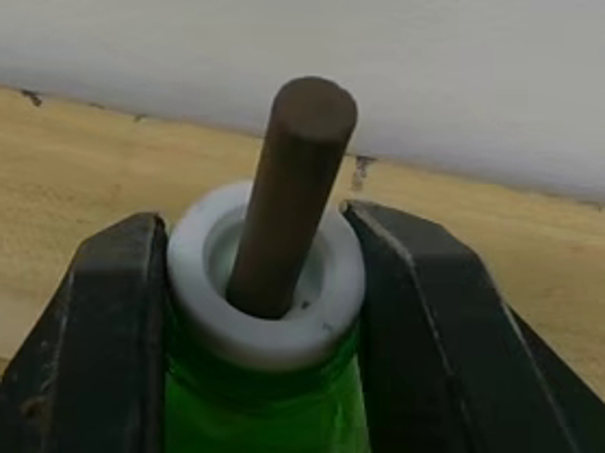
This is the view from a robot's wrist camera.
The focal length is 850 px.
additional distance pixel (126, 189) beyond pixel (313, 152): 3.4 in
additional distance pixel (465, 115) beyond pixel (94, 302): 4.2 in
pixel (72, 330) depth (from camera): 2.8 in
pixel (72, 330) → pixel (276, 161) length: 0.9 in
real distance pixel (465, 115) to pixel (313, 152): 4.4 in
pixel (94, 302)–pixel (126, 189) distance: 3.4 in
